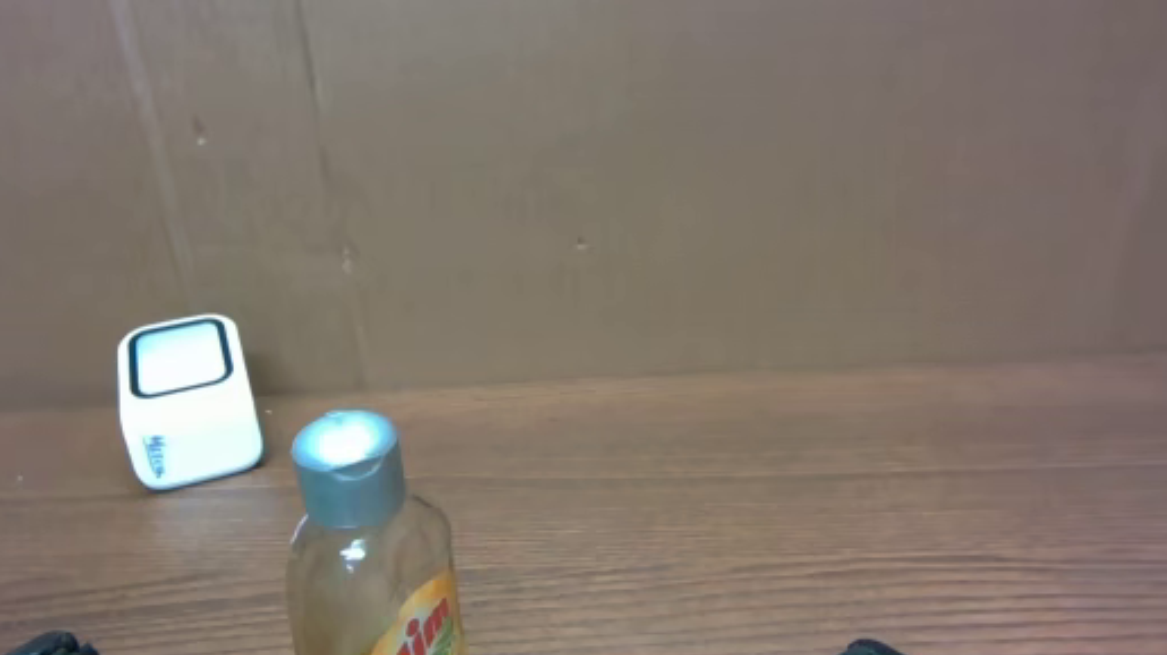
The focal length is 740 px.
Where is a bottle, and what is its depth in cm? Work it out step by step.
Position in the image: (379, 635)
Edges: (294, 629), (457, 605)
Apparent span = √((457 - 294)² + (629 - 605)²) = 165 px
True span ≈ 5.1 cm
Depth = focal length · true span / apparent span = 740 · 5.1 / 165 = 22.9 cm
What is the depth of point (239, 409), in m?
0.522
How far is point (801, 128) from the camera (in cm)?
53.4
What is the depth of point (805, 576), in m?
0.380
